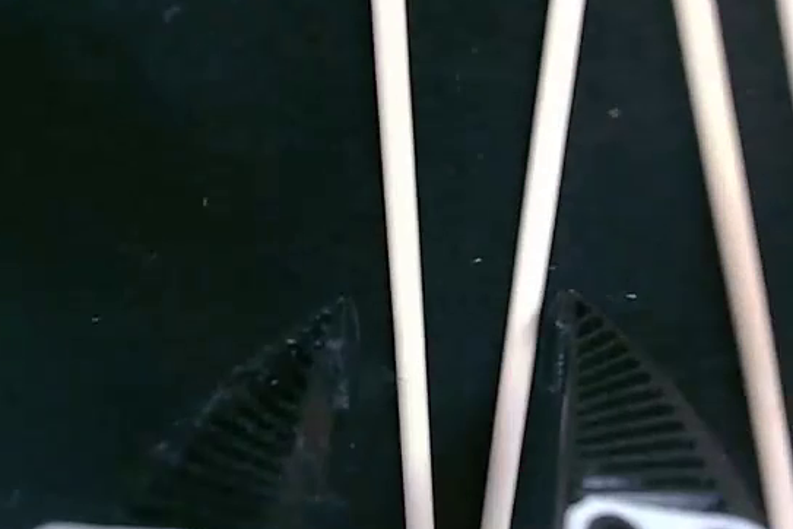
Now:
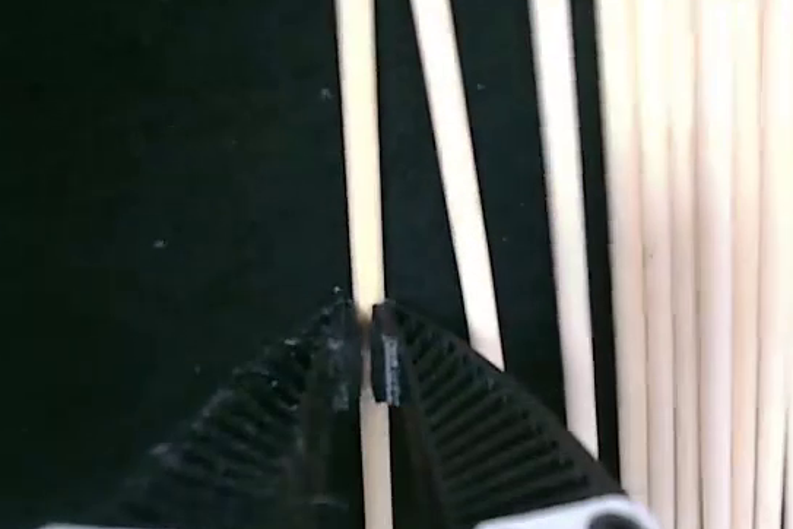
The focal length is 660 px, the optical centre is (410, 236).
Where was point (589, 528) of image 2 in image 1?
on the gripper
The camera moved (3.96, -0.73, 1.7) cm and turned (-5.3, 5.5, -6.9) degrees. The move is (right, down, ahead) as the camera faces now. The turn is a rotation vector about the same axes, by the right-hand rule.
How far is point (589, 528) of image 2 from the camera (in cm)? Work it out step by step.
Match in image 1: it moves with the camera, so can't triangulate
Estimated depth ≈ 7.9 cm
